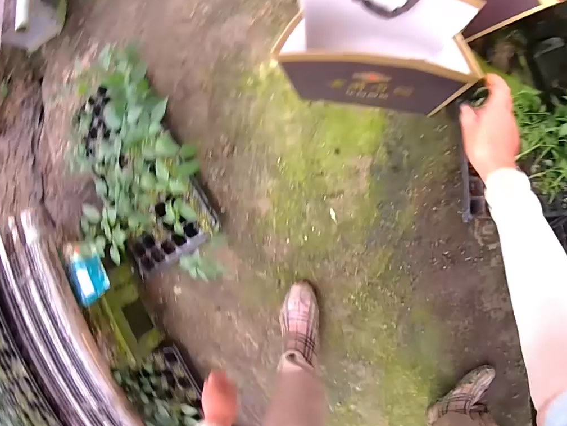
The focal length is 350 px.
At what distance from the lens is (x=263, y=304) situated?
0.868 metres

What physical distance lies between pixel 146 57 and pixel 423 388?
1.214 meters

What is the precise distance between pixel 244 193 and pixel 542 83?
0.856m

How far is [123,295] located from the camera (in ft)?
2.665

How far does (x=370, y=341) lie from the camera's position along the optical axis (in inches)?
32.80

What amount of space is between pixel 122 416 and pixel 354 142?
2.879 feet

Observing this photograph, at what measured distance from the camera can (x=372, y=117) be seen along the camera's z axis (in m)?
0.753

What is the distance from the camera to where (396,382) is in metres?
0.844

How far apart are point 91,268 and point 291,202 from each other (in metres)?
0.523

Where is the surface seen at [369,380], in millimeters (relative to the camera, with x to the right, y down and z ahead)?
(214, 461, 850)

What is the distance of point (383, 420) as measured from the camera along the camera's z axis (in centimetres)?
86.5

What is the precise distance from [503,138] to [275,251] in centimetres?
59.0

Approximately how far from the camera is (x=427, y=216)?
76.7 cm

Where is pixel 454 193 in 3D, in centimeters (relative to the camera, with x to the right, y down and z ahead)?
(40.1, -4.5, 74.6)

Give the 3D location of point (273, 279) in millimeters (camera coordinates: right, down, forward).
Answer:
(-28, 166, 857)

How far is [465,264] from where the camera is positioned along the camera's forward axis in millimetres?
767

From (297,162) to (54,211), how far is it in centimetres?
101.3

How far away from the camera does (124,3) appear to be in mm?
854
